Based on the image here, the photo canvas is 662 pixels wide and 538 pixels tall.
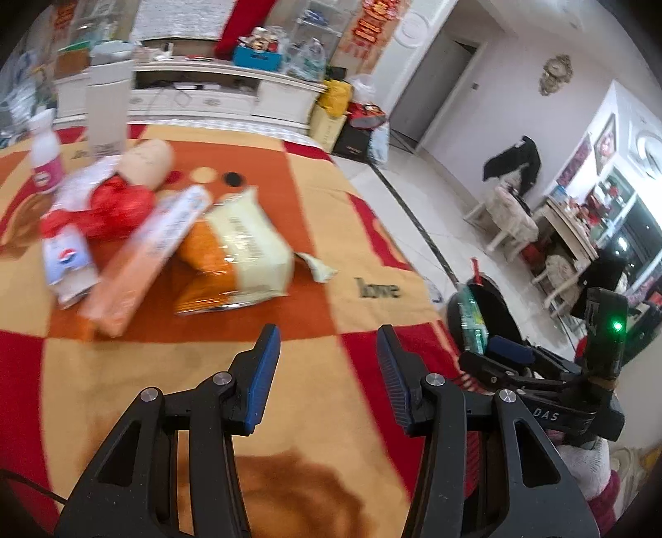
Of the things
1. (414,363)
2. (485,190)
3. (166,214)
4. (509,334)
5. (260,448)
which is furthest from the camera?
(485,190)

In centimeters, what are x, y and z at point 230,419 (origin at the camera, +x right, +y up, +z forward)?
(-2.9, -4.5, 6.3)

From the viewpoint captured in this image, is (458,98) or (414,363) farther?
(458,98)

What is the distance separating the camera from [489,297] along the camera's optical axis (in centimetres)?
42.7

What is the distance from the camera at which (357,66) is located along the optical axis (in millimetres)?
1552

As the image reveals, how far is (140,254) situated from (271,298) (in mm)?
108

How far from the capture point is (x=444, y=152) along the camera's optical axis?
278.8 centimetres

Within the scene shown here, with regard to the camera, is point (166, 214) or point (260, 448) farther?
point (166, 214)

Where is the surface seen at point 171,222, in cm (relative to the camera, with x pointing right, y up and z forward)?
(-11.5, 3.6, 16.0)

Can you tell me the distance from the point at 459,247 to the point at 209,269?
1.845 meters

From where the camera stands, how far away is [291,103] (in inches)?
56.41

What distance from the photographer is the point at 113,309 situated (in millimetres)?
111

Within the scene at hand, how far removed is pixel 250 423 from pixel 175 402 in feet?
0.093

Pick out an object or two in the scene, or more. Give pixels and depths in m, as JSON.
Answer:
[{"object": "desk", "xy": [314, 372], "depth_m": 0.186}, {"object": "white cabinet", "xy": [231, 91], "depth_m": 1.262}]

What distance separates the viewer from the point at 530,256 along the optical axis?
2301 millimetres

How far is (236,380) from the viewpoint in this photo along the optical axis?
7.7 centimetres

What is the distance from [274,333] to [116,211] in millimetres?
174

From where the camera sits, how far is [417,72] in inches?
113.29
